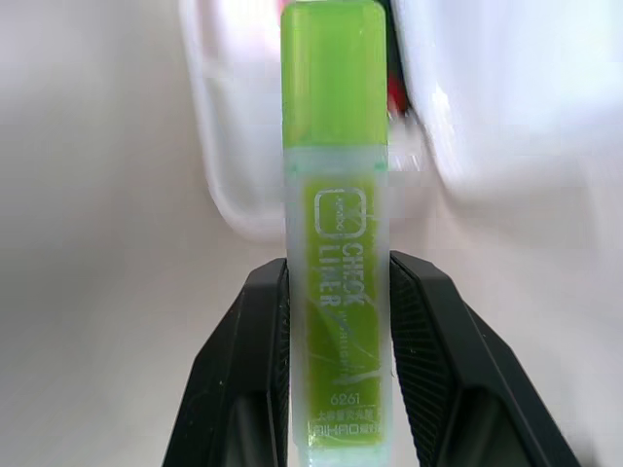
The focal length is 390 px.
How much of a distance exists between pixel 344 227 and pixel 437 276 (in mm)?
21

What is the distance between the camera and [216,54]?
0.470 ft

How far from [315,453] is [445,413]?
42mm

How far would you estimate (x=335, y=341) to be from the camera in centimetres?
8.4

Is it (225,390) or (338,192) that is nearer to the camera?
(225,390)

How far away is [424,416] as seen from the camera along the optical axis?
0.069 m

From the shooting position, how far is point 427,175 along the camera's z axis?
0.487 feet

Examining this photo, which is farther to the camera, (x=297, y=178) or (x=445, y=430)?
(x=297, y=178)

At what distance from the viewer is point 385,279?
85 mm

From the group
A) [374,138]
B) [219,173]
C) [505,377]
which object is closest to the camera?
[505,377]

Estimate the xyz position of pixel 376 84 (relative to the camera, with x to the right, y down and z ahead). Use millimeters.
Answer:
(15, -32, 81)

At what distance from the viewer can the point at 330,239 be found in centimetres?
8.3

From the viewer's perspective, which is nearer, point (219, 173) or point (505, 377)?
point (505, 377)

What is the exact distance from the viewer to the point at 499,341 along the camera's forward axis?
63 millimetres

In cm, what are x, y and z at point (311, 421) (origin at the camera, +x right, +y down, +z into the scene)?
(0.1, 4.3, 8.8)

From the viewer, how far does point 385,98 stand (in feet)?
0.273

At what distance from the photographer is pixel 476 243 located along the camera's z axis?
0.490 feet

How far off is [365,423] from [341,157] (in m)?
0.060

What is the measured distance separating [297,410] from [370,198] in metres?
0.052

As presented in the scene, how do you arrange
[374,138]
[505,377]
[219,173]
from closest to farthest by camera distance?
[505,377] < [374,138] < [219,173]

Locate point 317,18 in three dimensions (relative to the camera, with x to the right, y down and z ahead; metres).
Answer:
(0.002, -0.045, 0.080)
